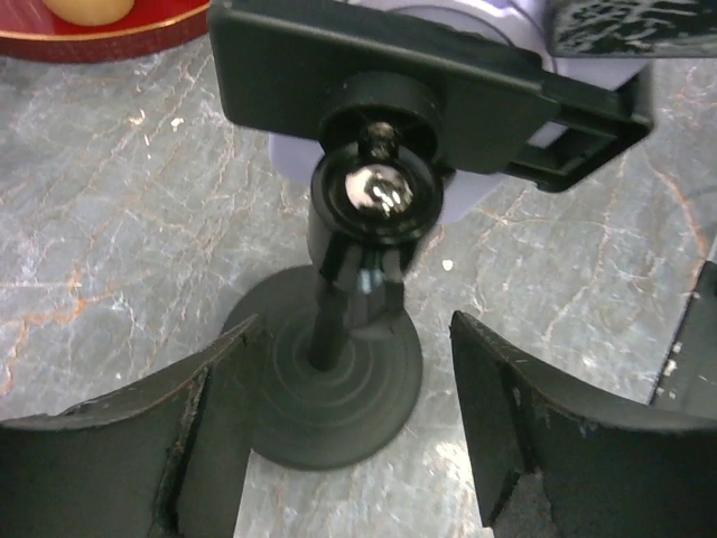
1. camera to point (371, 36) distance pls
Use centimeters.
8.1 cm
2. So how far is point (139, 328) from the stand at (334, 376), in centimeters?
10.9 cm
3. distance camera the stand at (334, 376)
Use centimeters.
23.3 cm
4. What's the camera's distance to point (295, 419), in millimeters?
223 mm
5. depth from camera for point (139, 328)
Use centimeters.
23.7 cm
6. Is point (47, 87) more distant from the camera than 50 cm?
no
